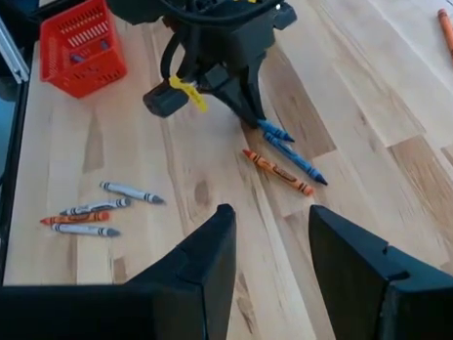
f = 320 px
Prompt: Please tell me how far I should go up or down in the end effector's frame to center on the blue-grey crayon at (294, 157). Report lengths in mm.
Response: down: 56 mm

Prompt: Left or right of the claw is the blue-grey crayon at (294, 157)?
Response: right

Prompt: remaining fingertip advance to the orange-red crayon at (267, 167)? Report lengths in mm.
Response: about 220 mm

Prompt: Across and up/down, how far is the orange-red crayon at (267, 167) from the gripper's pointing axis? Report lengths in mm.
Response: right: 11 mm / down: 67 mm

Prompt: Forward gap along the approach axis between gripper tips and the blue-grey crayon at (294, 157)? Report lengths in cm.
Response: about 22.2 cm

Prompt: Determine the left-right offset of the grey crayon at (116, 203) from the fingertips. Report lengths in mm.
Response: left: 162 mm

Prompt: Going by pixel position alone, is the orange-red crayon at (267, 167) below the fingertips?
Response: no

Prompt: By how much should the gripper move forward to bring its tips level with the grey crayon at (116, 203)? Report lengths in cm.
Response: about 22.9 cm

